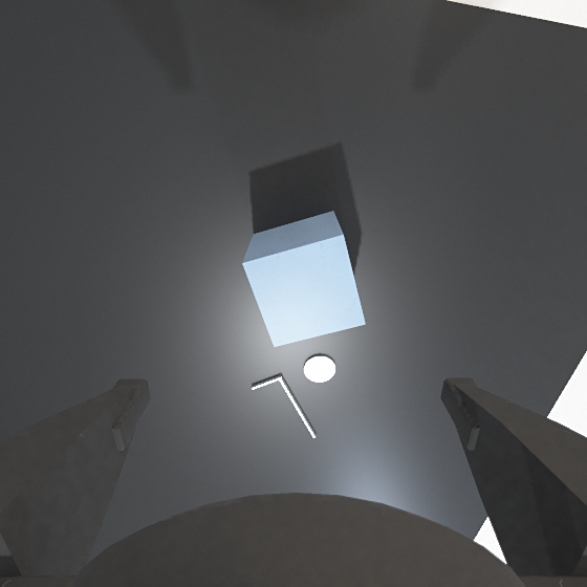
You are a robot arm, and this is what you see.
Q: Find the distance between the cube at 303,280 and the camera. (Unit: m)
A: 0.178
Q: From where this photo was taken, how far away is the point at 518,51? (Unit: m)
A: 0.180
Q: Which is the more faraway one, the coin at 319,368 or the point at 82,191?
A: coin at 319,368
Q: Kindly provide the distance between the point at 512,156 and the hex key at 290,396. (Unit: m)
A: 0.206
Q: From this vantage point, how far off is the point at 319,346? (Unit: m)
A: 0.254
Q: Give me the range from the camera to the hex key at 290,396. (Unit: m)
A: 0.269
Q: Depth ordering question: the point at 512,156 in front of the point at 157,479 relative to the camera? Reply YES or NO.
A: YES
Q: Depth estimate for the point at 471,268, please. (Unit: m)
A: 0.228
